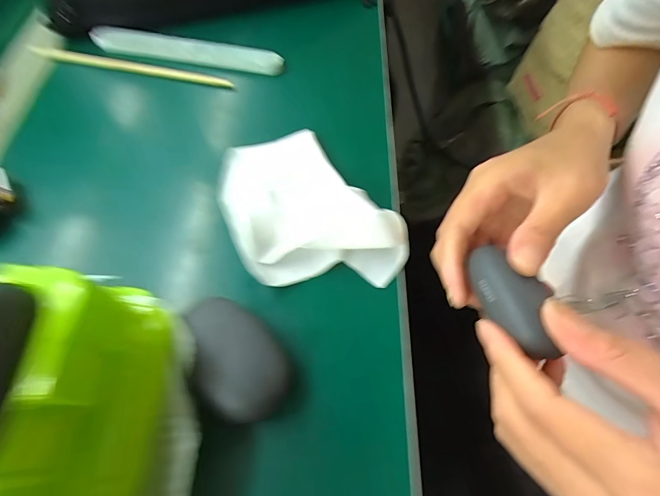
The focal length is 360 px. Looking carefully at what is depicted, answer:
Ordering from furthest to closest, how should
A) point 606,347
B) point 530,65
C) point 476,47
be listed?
point 476,47 > point 530,65 > point 606,347

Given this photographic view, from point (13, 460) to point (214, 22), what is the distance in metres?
0.377

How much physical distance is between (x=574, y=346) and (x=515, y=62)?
1.265 meters

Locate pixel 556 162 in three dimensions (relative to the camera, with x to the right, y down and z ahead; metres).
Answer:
(0.127, -0.048, 0.202)

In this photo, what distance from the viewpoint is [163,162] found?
1.817 feet

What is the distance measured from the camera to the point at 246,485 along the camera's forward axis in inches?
8.15

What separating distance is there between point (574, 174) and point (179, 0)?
35.4cm

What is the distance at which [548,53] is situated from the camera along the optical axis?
856mm

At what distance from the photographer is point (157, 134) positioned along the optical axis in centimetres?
51.0

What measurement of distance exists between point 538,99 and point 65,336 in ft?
3.514

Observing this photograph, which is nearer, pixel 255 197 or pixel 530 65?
pixel 255 197

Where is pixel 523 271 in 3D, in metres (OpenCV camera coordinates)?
(0.101, 0.012, 0.186)

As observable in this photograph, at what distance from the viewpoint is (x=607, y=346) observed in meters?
0.153

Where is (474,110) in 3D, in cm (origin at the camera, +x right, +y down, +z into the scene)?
(44.7, -42.2, 110.6)

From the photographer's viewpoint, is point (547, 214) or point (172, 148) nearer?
point (547, 214)

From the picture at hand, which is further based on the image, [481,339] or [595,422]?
[481,339]

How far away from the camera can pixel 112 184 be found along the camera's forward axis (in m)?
0.541

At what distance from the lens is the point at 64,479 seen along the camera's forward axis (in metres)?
0.120

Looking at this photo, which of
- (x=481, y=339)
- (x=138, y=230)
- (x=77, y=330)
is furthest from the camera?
(x=138, y=230)

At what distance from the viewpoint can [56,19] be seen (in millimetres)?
320

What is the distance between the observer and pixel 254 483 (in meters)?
0.208

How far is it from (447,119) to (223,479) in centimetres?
116.6

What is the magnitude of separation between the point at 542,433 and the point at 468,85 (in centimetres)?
124.4
